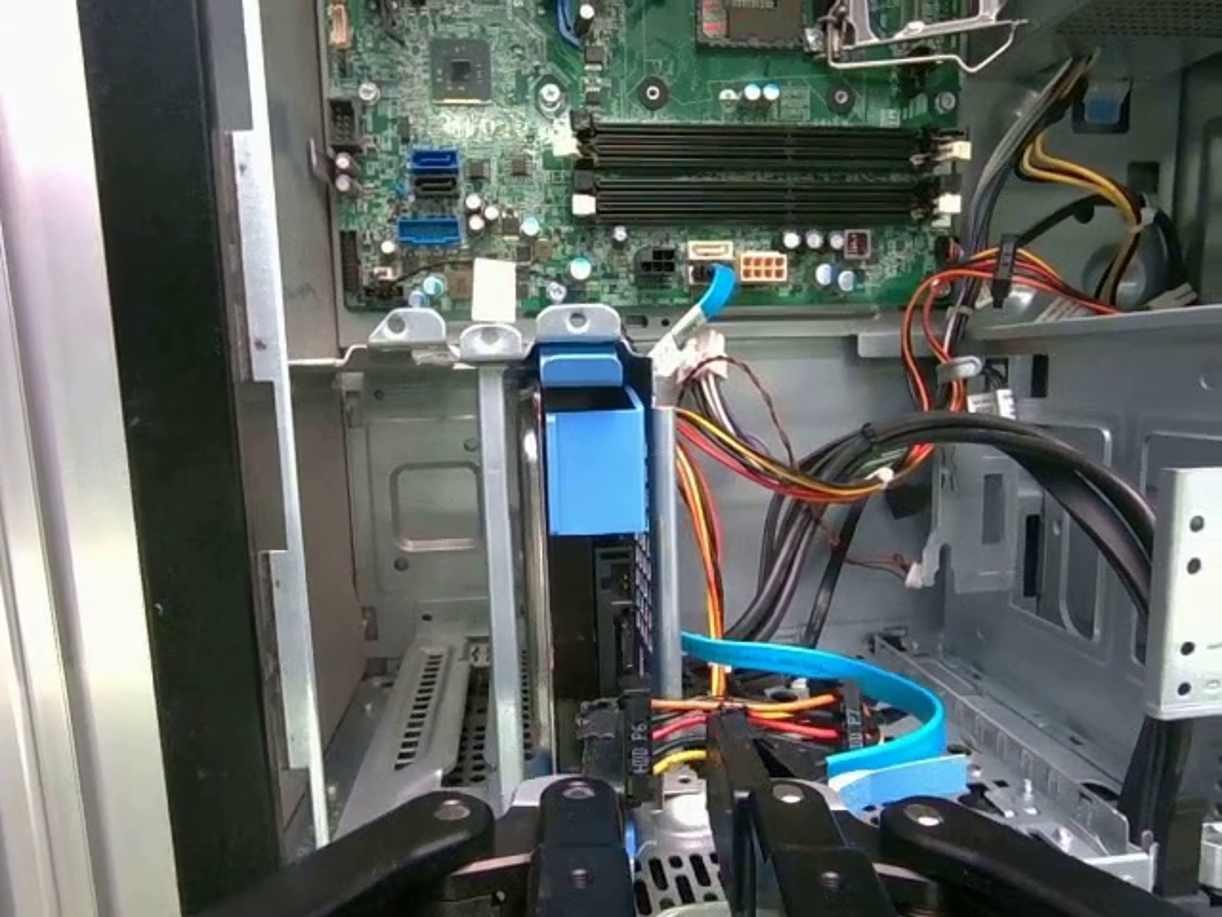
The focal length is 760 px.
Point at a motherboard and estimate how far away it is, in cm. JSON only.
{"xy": [613, 148], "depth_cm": 28.9}
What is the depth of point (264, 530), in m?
0.145
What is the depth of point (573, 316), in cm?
16.0
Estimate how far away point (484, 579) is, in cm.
32.5
